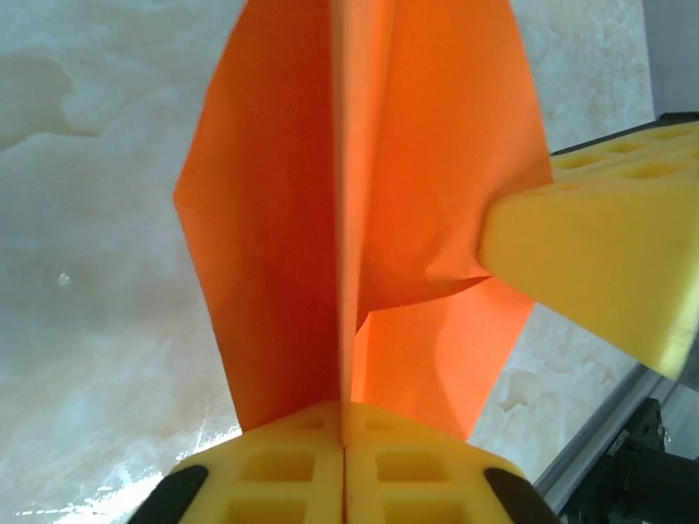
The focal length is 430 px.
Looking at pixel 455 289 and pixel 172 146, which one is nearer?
pixel 455 289

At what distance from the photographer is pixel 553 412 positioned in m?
0.328

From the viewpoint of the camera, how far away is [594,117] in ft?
1.249

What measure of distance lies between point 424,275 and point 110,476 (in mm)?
129

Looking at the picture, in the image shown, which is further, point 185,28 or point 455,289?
point 185,28

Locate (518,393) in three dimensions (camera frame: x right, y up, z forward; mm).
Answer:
(122, -89, 296)

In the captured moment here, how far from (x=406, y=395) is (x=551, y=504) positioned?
30.8cm

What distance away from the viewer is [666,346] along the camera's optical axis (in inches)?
2.50

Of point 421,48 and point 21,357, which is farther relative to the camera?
point 21,357

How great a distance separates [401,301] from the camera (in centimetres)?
8.7

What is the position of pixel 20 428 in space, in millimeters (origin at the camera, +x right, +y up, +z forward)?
(-96, -48, 126)

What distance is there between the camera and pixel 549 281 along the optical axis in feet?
0.234

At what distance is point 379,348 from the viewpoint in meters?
0.091

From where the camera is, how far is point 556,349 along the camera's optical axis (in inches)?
13.04

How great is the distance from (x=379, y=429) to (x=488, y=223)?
42 mm

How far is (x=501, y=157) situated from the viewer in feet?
0.256

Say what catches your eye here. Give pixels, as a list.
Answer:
- paper plane (284, 218)

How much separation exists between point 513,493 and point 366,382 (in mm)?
41
